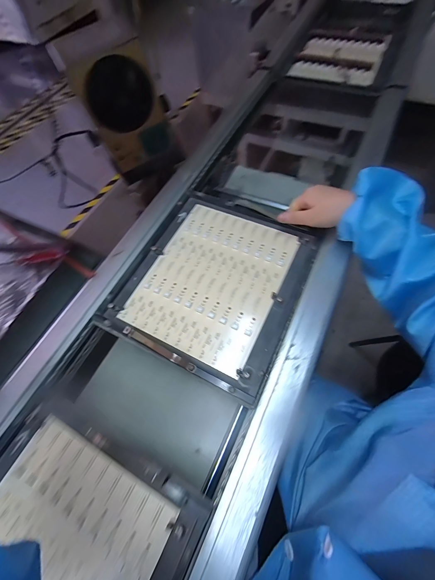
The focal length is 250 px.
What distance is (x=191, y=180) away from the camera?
20.42 inches

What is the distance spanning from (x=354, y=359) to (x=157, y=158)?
1.071 m

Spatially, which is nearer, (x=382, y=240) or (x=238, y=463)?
(x=238, y=463)

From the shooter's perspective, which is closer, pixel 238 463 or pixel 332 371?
pixel 238 463

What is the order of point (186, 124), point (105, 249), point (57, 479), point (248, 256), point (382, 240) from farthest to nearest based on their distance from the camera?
point (186, 124) → point (105, 249) → point (248, 256) → point (382, 240) → point (57, 479)

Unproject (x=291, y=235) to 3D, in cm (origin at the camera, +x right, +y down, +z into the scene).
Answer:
(12.9, -9.5, 43.1)

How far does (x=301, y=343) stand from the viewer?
33.8cm

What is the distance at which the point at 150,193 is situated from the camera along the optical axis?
61.3cm

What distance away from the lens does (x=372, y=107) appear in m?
0.639

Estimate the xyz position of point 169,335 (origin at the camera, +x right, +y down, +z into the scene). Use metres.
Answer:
(-0.073, 0.068, 0.372)

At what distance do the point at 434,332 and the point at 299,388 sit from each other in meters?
0.210

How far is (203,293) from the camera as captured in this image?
399 millimetres

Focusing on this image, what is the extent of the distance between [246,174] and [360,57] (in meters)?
0.385

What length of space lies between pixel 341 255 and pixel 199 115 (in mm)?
1934

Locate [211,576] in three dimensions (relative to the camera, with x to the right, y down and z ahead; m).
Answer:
(-0.006, 0.286, 0.246)

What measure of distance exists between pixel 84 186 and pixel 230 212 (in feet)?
1.796

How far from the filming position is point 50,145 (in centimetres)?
60.7

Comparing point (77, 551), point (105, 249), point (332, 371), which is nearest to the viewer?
point (77, 551)

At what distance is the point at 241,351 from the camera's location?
0.351 metres

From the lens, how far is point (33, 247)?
464 millimetres

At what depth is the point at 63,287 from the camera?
44.6cm

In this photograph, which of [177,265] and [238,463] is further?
[177,265]
